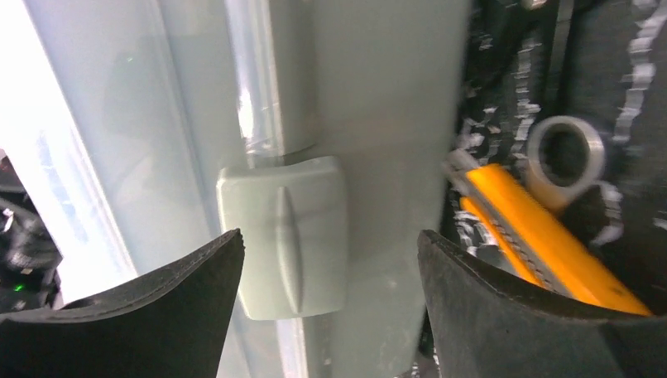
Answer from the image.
How much distance separates the camera from the latch at [285, 235]?
0.167 metres.
Pick the farther one: the point at [471, 29] or the orange knife at [546, 244].
The point at [471, 29].
I'd like the distance from the camera to the point at [242, 120].
0.162 metres.
Estimate the real-world distance between the latch at [285, 235] and the point at [309, 120].
0.054 metres.
